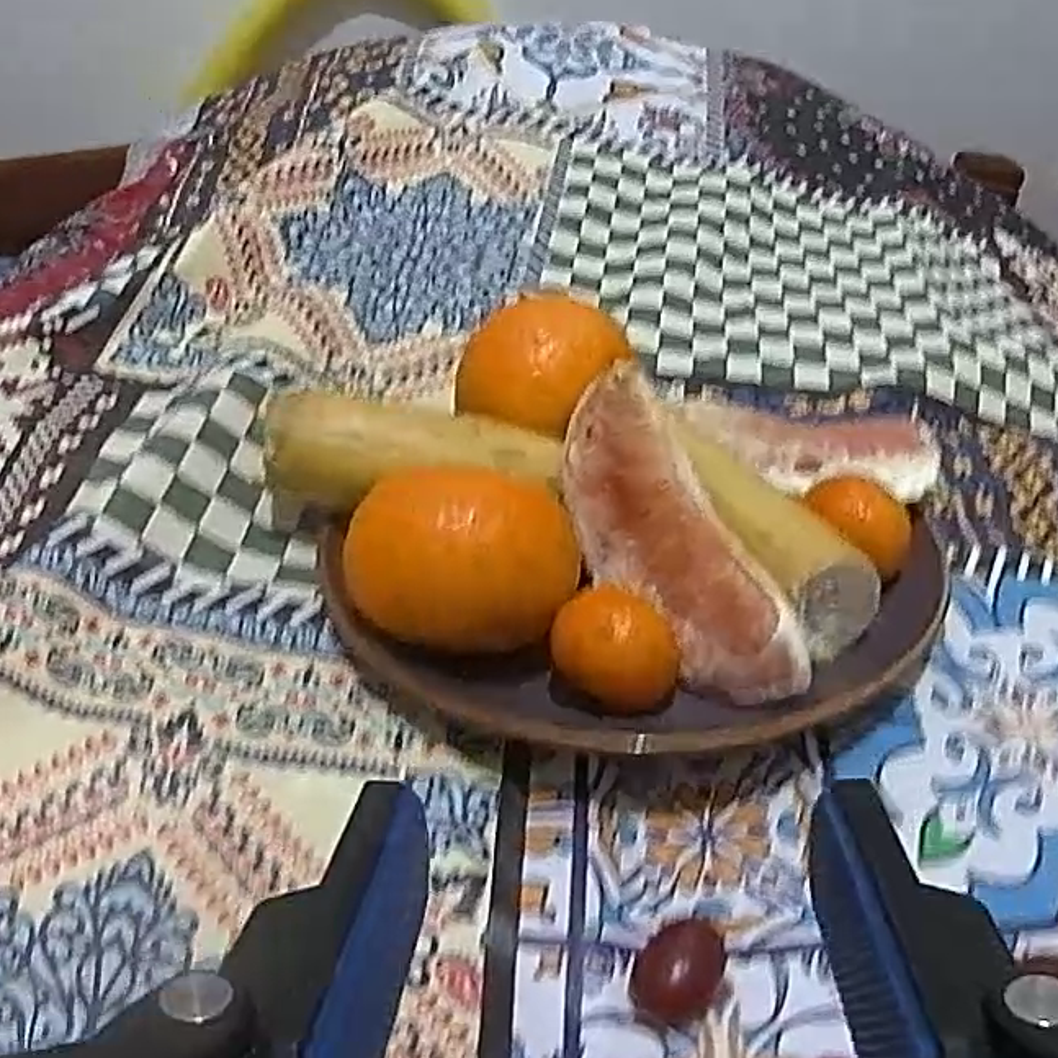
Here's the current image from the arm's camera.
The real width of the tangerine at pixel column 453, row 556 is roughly 61 millimetres.
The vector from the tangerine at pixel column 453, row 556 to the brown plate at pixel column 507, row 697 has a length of 39 millimetres.
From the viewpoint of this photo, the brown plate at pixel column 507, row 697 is 254 millimetres away.
